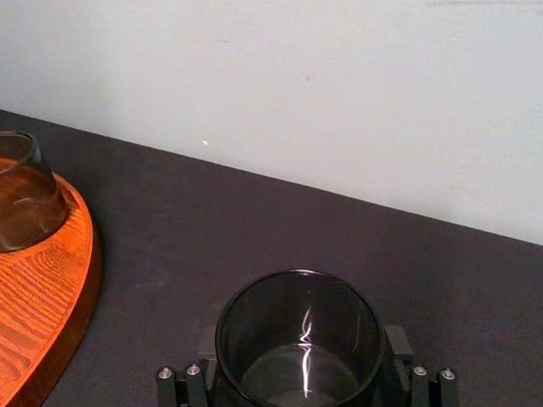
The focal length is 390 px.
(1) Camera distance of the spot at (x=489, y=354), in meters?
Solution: 0.198 meters from the camera.
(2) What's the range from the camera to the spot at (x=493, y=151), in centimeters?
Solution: Approximately 25.6 centimeters.
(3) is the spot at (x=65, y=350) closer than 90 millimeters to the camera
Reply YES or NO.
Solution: NO.
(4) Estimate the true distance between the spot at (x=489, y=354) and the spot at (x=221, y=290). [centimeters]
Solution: roughly 15.5 centimeters
